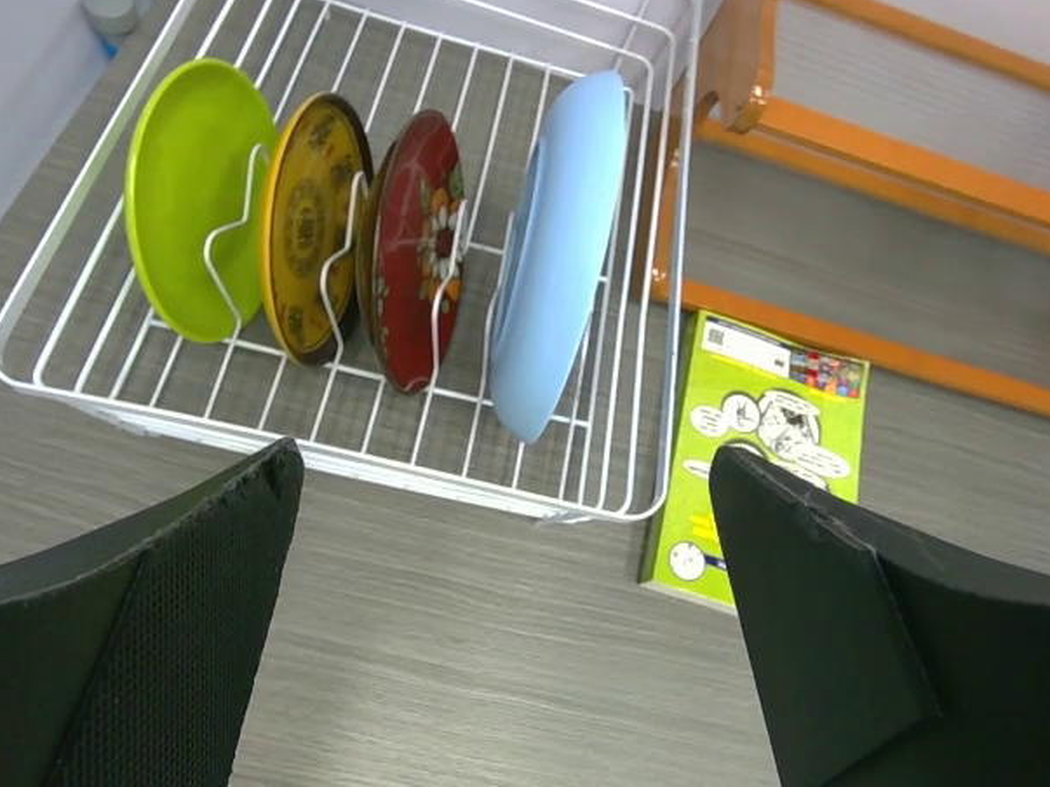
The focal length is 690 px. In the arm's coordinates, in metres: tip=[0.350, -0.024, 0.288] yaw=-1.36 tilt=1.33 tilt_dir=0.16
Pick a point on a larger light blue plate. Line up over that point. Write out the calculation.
Larger light blue plate: pixel (561, 248)
Spot straight below the gripper: (410, 606)
Gap right in the image ≈ 0.040 m
Gap up in the image ≈ 0.124 m
Image right, in the arm's axes = (cos(yaw), sin(yaw)) = (cos(-1.36), sin(-1.36)) = (0.209, -0.978)
Image up, in the arm's axes = (-sin(yaw), cos(yaw)) = (0.978, 0.209)
Move = gap right · image right + gap up · image up = 0.040 · (0.209, -0.978) + 0.124 · (0.978, 0.209) = (0.130, -0.013) m
Goal = tip + move = (0.350, -0.024) + (0.130, -0.013) = (0.480, -0.037) m
Length of the move = √(0.130² + (-0.013)²) = 0.131 m
Already lined up (within 0.02 m)? 0.131 ≥ 0.02, so no
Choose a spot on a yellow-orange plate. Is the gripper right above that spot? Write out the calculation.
Yellow-orange plate: pixel (309, 232)
Spot straight below the gripper: (410, 606)
Gap right in the image ≈ -0.074 m
Gap up in the image ≈ 0.179 m
Image right, in the arm's axes = (cos(yaw), sin(yaw)) = (cos(-1.36), sin(-1.36)) = (0.209, -0.978)
Image up, in the arm's axes = (-sin(yaw), cos(yaw)) = (0.978, 0.209)
Move = gap right · image right + gap up · image up = -0.074 · (0.209, -0.978) + 0.179 · (0.978, 0.209) = (0.160, 0.110) m
Goal = tip + move = (0.350, -0.024) + (0.160, 0.110) = (0.510, 0.086) m
Length of the move = √(0.160² + 0.110²) = 0.194 m
Lined up (within 0.02 m)? 0.194 ≥ 0.02, so no
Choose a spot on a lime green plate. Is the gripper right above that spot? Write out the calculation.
Lime green plate: pixel (187, 195)
Spot straight below the gripper: (410, 606)
Gap right in the image ≈ -0.135 m
Gap up in the image ≈ 0.183 m
Image right, in the arm's axes = (cos(yaw), sin(yaw)) = (cos(-1.36), sin(-1.36)) = (0.209, -0.978)
Image up, in the arm's axes = (-sin(yaw), cos(yaw)) = (0.978, 0.209)
Move = gap right · image right + gap up · image up = -0.135 · (0.209, -0.978) + 0.183 · (0.978, 0.209) = (0.151, 0.170) m
Goal = tip + move = (0.350, -0.024) + (0.151, 0.170) = (0.501, 0.146) m
Length of the move = √(0.151² + 0.170²) = 0.227 m
Lined up (within 0.02 m)? 0.227 ≥ 0.02, so no
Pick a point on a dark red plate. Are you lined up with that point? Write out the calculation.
Dark red plate: pixel (413, 248)
Spot straight below the gripper: (410, 606)
Gap right in the image ≈ -0.019 m
Gap up in the image ≈ 0.165 m
Image right, in the arm's axes = (cos(yaw), sin(yaw)) = (cos(-1.36), sin(-1.36)) = (0.209, -0.978)
Image up, in the arm's axes = (-sin(yaw), cos(yaw)) = (0.978, 0.209)
Move = gap right · image right + gap up · image up = -0.019 · (0.209, -0.978) + 0.165 · (0.978, 0.209) = (0.157, 0.053) m
Goal = tip + move = (0.350, -0.024) + (0.157, 0.053) = (0.507, 0.029) m
Length of the move = √(0.157² + 0.053²) = 0.166 m
Lined up (within 0.02 m)? 0.166 ≥ 0.02, so no
